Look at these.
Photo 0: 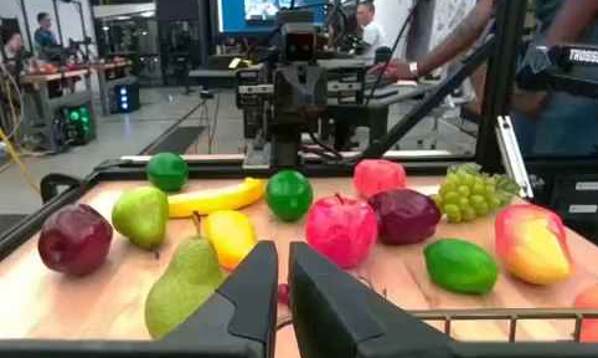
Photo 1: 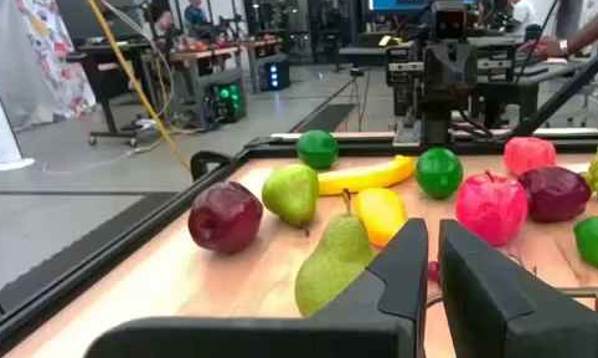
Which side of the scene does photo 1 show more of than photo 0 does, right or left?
left
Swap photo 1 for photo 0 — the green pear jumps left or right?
left
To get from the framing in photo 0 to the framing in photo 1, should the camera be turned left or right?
left
